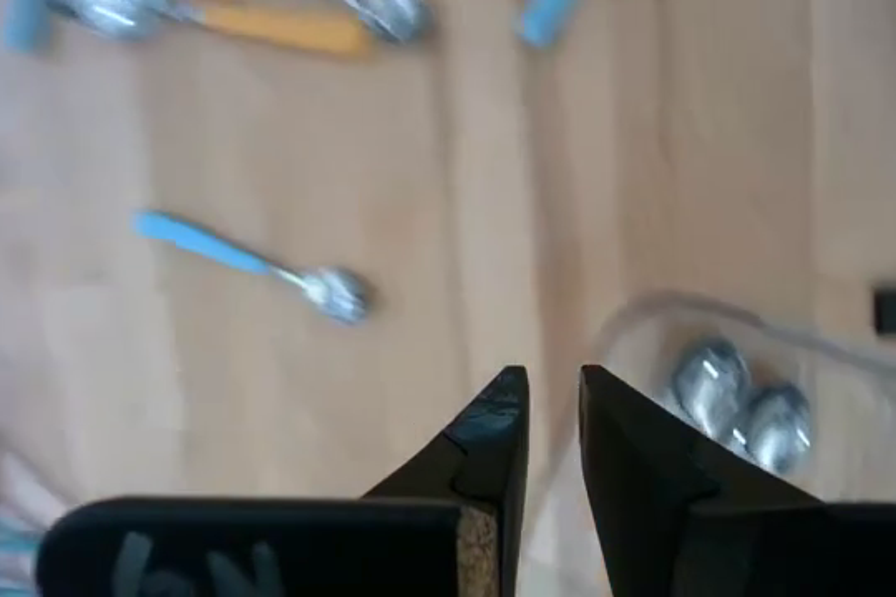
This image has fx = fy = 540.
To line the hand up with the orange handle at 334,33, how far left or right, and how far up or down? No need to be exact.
left by 10 cm, up by 9 cm
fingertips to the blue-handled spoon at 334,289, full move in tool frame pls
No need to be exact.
left by 10 cm, down by 4 cm, forward by 19 cm
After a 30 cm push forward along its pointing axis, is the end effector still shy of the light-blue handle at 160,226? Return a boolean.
false
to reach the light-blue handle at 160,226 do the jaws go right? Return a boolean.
false
